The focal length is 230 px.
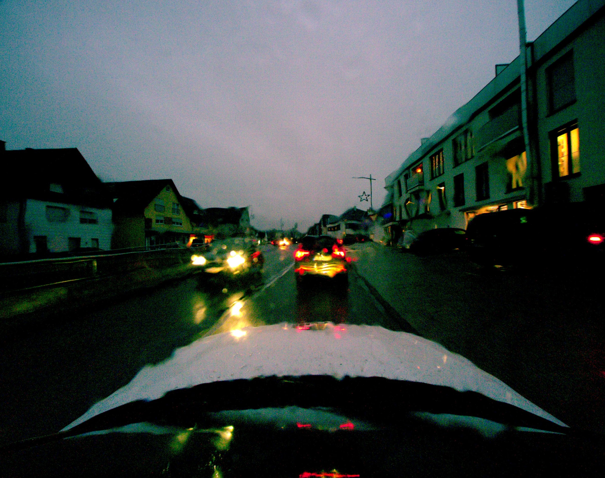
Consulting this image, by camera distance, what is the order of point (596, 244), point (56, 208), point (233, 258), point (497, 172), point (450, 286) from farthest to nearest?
point (56, 208), point (497, 172), point (233, 258), point (450, 286), point (596, 244)

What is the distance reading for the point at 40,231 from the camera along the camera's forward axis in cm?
2236

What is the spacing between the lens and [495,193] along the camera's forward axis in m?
14.3

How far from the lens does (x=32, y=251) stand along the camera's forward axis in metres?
21.8

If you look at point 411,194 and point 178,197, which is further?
point 178,197

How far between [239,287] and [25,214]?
2828cm

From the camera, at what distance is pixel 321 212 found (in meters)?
7.38

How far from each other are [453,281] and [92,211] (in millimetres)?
37290

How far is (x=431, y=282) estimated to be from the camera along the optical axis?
681 centimetres

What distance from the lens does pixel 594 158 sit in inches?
362

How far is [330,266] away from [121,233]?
129 ft

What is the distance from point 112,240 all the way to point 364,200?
37.1m

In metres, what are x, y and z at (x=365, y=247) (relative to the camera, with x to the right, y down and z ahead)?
(6.90, 1.21, 26.78)

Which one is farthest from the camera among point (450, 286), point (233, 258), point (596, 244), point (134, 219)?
point (134, 219)

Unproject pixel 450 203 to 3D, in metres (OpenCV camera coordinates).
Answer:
(12.15, -2.83, 19.09)

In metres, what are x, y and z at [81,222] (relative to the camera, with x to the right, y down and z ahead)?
(-26.70, -1.82, 26.80)

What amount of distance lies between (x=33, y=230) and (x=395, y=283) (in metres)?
32.7

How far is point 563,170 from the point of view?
10634mm

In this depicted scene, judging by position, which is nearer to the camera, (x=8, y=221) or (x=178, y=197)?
(x=8, y=221)

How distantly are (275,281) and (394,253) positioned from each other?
11.4 metres

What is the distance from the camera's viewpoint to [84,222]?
27280 mm

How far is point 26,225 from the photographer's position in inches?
841

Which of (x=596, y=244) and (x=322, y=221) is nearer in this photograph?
(x=596, y=244)
